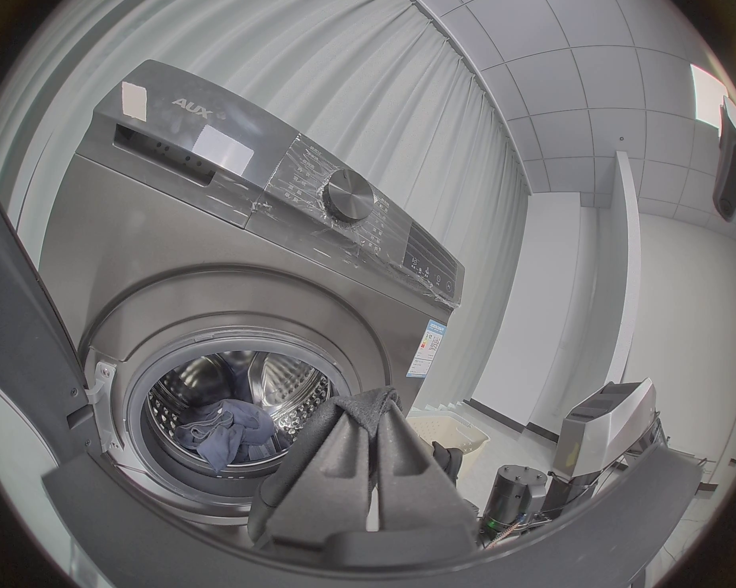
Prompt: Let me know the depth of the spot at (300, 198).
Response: 18 cm

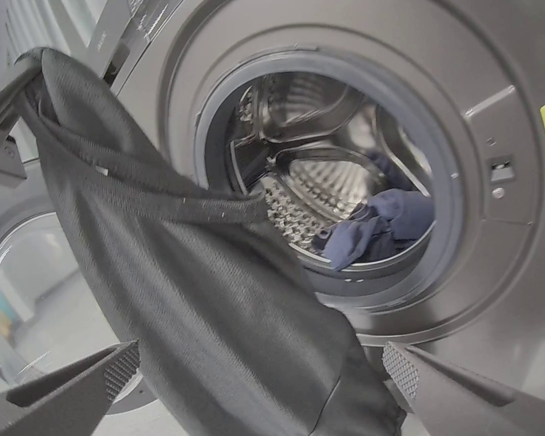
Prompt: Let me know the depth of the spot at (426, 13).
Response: 13 cm

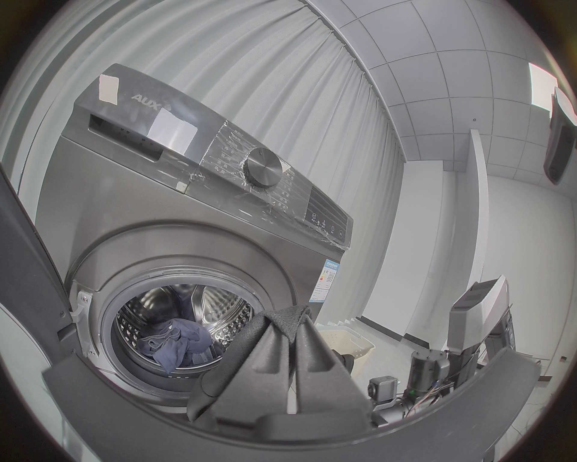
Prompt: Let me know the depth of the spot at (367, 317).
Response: 206 cm

